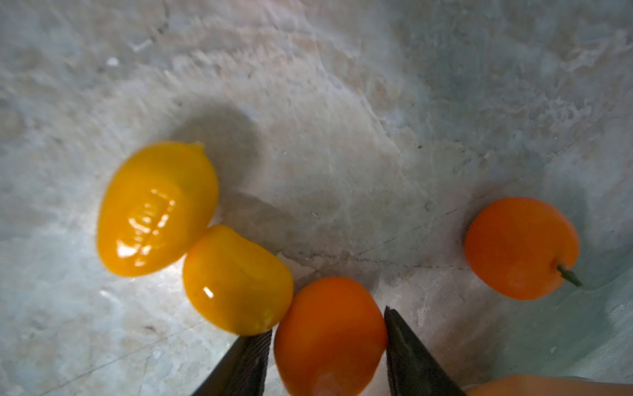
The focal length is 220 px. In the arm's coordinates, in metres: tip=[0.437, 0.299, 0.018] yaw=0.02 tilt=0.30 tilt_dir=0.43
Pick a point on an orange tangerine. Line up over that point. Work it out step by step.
Orange tangerine: at (330, 342)
Spot straight below the gripper: (323, 322)
Offset right in the picture ≈ -0.002 m
Offset up in the picture ≈ 0.010 m, after correcting for the viewing angle (in raw pixels, the point is below the landing spot)
Picture right, in the arm's axes = (cos(yaw), sin(yaw)) = (cos(0.02), sin(0.02)) = (1.000, 0.020)
Picture up, in the arm's axes = (-sin(yaw), cos(yaw)) = (-0.020, 1.000)
Move = offset right × picture right + offset up × picture up = -0.002 × (1.000, 0.020) + 0.010 × (-0.020, 1.000) = (-0.002, 0.010) m
Target = tip + move = (0.437, 0.299) + (-0.002, 0.010) = (0.435, 0.309) m
Distance to move = √((-0.002)² + 0.010²) = 0.010 m
Lined up before the move (within 0.02 m)? 0.010 < 0.02, so yes
